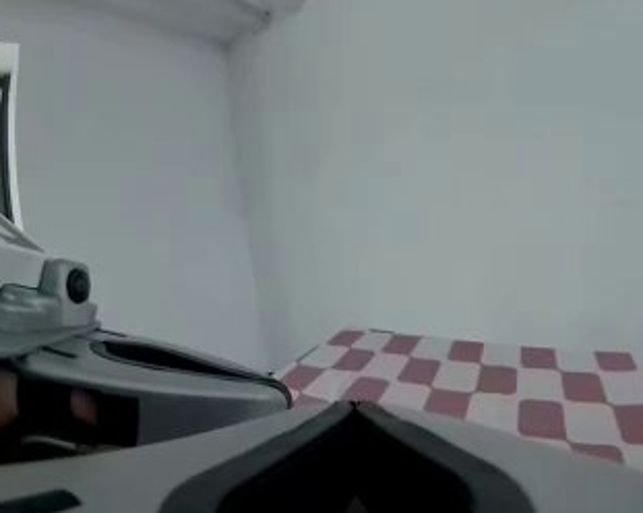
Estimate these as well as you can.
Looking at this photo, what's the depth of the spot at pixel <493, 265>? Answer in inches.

Roughly 40.5 in

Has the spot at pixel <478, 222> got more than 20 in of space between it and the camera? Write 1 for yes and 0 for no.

1

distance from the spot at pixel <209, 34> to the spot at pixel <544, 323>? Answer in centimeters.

Roughly 203.5 cm

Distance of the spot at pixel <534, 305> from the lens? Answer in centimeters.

Roughly 96.9 cm

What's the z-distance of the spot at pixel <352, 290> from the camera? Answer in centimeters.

Roughly 140.4 cm

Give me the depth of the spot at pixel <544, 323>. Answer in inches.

Roughly 37.7 in

